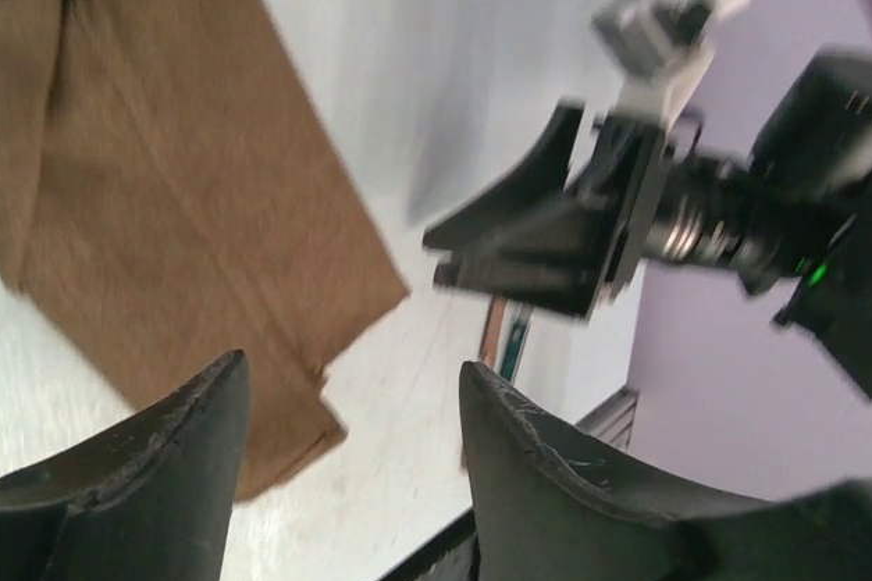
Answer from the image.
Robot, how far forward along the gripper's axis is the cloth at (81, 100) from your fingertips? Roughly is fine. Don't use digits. Eleven centimetres
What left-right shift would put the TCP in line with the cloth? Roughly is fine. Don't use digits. Ten centimetres left
